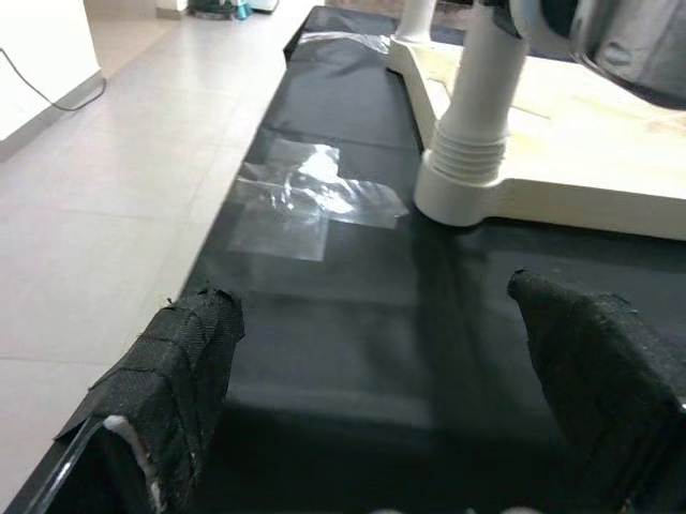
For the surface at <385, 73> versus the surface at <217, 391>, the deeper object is the surface at <385, 73>.
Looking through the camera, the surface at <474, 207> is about 0.272 m away.
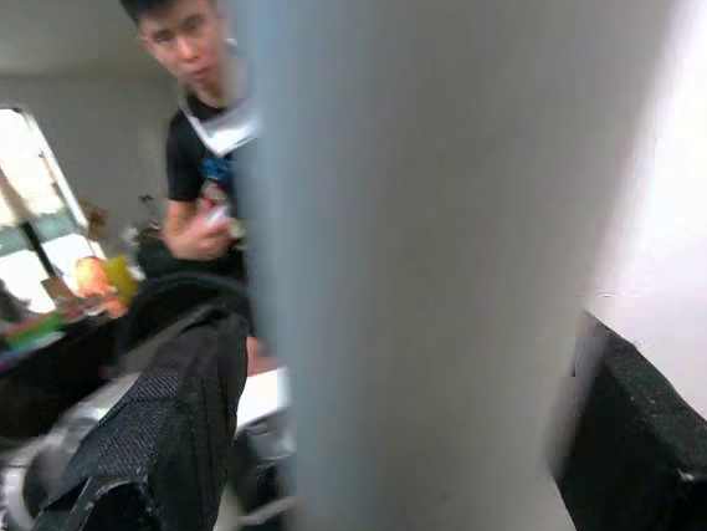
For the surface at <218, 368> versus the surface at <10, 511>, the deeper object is the surface at <10, 511>.
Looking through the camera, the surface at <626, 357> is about 0.076 m away.
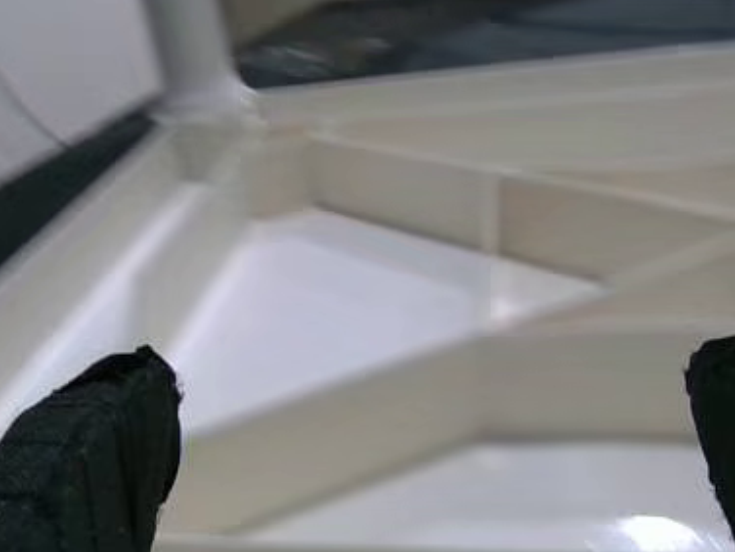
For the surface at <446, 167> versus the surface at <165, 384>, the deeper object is the surface at <446, 167>.
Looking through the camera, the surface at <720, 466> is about 0.096 m away.
